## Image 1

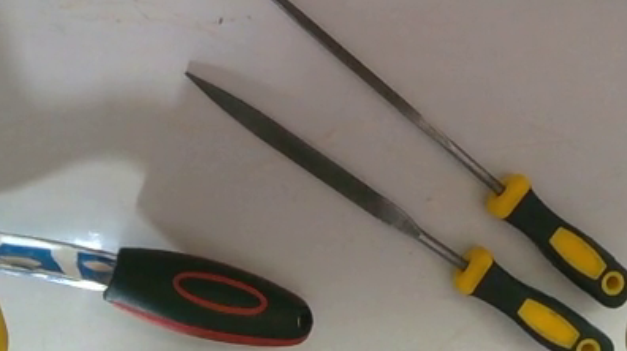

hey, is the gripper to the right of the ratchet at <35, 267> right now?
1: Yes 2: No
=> 1
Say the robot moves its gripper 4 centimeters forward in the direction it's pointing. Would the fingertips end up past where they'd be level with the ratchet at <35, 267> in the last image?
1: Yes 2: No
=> 2
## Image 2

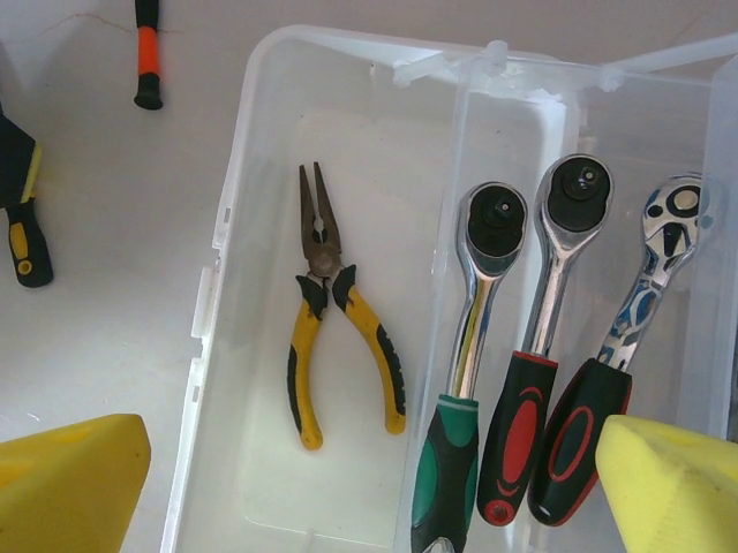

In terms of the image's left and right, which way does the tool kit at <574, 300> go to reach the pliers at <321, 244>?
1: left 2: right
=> 1
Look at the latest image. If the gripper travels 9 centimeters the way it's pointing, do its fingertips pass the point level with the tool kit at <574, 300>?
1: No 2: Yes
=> 1
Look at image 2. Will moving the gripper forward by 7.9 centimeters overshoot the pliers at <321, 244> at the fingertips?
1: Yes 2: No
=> 2
